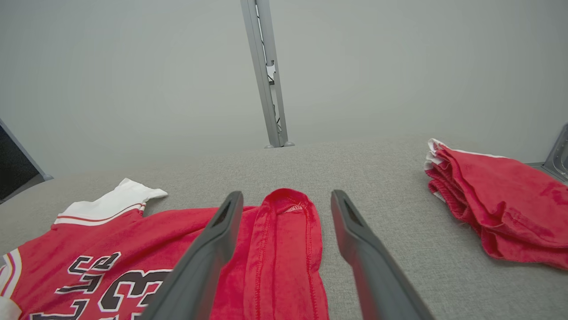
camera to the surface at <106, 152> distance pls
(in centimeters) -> 83.1 centimeters
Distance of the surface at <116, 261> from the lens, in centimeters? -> 23.3 centimeters
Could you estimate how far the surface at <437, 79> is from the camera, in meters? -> 0.649 meters
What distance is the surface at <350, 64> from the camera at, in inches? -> 25.3 inches
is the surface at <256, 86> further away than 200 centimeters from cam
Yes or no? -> no
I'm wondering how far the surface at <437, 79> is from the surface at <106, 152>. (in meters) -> 1.182 meters
